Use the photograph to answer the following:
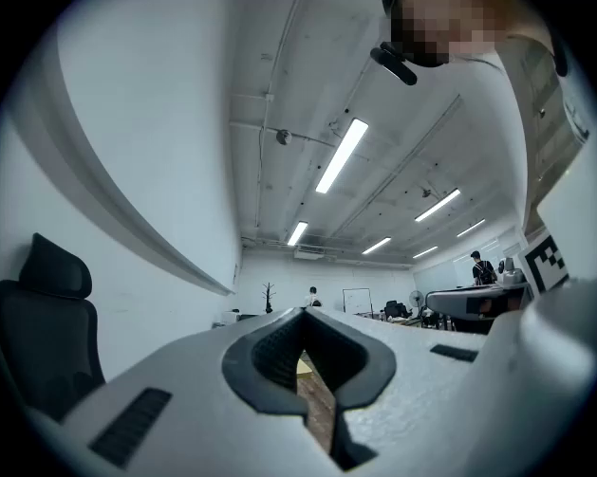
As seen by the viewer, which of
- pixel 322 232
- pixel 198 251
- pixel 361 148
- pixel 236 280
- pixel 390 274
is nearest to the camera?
pixel 198 251

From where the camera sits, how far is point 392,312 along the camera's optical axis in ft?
11.60

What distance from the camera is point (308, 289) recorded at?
16.415 feet

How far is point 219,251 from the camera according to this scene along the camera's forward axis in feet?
7.25

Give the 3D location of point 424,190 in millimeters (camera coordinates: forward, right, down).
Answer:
(2200, 2468, -949)

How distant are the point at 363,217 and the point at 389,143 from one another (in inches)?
99.81

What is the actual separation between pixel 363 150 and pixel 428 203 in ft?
10.71

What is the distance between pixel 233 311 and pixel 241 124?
444.0cm

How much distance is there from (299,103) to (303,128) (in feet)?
1.18

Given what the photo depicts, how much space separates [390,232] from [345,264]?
2256 mm

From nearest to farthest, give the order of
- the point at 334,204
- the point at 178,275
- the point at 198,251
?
the point at 178,275 < the point at 198,251 < the point at 334,204

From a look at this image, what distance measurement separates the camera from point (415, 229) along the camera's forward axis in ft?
16.33

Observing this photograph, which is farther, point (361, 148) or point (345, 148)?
point (361, 148)

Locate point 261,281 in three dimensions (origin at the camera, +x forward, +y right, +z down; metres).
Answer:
(4.708, -1.256, 1.451)

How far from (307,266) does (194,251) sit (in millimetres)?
4433

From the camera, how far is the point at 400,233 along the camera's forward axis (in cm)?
519.9

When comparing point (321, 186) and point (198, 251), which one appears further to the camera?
point (321, 186)

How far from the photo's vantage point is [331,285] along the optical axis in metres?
5.29

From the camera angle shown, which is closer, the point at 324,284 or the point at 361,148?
the point at 361,148

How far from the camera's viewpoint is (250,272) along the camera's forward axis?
4718 mm

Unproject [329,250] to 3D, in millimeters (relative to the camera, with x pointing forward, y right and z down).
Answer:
(5502, 1215, 481)

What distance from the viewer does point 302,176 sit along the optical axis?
8.333 ft

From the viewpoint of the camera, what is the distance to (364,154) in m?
2.28
